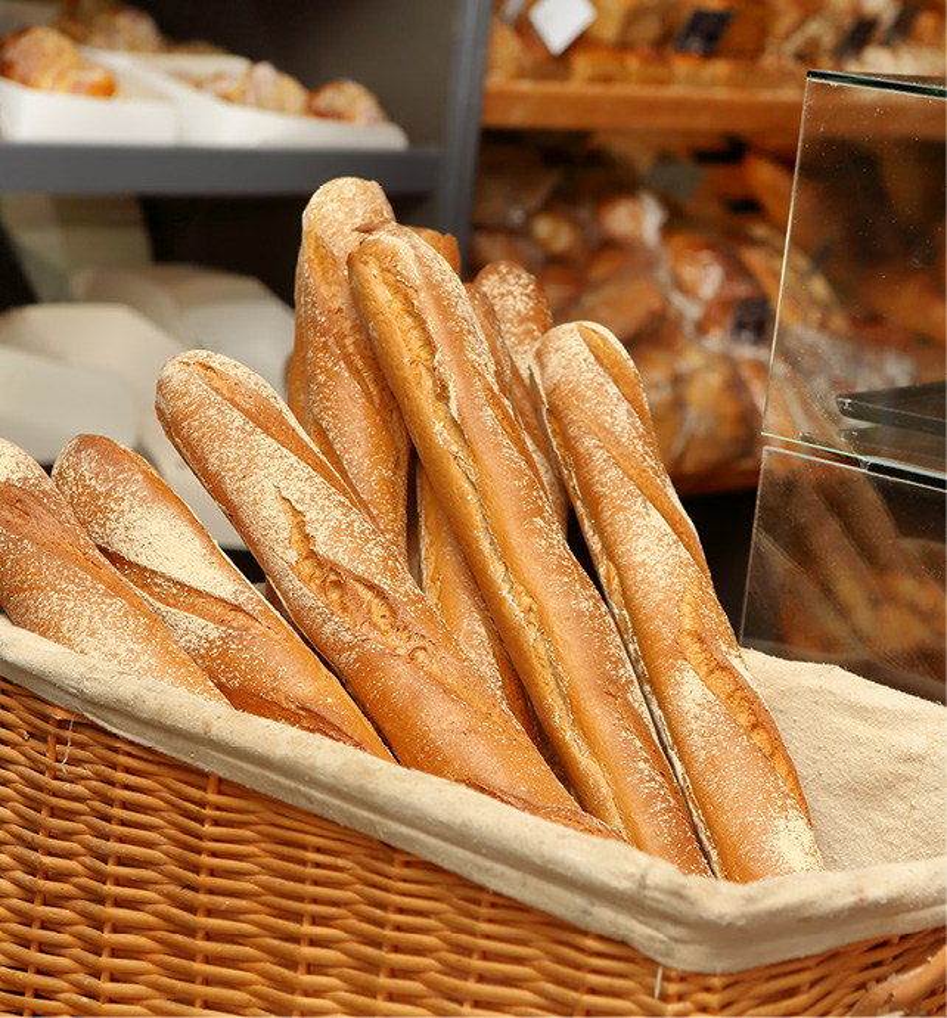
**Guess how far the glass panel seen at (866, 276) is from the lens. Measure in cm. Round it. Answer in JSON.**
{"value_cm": 136}

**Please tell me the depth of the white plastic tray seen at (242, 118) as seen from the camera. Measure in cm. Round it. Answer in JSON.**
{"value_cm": 215}

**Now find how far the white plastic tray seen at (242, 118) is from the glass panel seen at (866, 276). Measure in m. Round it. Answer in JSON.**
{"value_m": 0.99}

